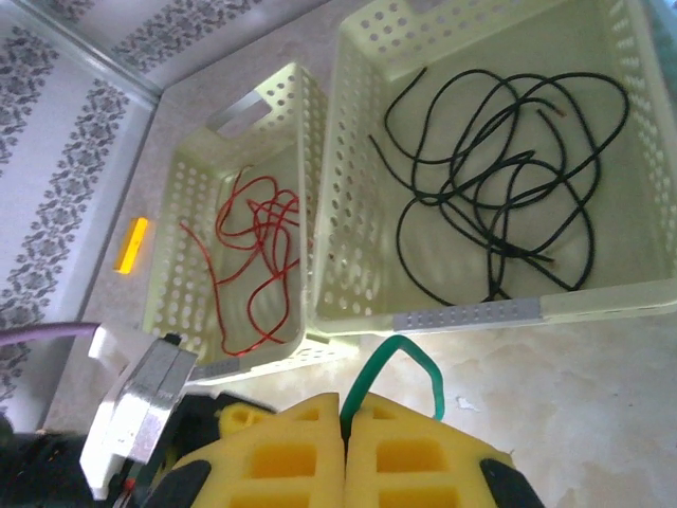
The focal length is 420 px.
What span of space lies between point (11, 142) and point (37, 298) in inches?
10.33

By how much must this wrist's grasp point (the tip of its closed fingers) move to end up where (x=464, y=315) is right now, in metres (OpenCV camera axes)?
(0.065, -0.006, 0.123)

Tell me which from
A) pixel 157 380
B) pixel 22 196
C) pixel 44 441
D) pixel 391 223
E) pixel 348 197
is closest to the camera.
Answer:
pixel 157 380

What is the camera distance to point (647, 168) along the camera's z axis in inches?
9.72

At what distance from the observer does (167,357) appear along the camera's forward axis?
0.200 metres

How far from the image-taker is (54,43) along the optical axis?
2.379 ft

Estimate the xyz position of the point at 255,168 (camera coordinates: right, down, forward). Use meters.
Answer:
(-0.106, -0.114, 0.528)

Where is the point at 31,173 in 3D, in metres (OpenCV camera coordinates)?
(-0.522, -0.145, 0.699)

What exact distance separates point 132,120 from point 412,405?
814 millimetres

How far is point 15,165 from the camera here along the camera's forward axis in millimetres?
682

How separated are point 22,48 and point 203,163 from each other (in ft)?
1.508

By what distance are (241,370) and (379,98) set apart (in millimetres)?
282

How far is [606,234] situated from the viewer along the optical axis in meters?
0.261

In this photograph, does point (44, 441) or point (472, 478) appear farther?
point (44, 441)

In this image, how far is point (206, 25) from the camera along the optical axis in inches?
26.25

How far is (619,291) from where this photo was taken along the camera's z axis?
180mm

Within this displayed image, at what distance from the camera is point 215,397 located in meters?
0.266

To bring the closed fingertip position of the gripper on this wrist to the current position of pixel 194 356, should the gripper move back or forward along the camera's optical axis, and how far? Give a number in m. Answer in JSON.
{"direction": "forward", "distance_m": 0.116}

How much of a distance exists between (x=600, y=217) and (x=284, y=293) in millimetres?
278

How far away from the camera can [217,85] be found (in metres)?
0.684

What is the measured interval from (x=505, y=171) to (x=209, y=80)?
0.577 meters

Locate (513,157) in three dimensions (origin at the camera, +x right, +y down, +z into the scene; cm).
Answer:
(13.3, -7.7, 31.6)

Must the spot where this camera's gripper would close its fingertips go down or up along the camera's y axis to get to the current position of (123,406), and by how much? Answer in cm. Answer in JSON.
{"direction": "down", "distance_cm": 3.1}

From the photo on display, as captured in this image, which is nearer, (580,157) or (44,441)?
(44,441)

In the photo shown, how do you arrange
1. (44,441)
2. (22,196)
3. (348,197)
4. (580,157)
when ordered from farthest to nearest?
1. (22,196)
2. (348,197)
3. (580,157)
4. (44,441)

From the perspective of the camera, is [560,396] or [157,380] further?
[560,396]

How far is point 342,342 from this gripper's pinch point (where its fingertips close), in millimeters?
232
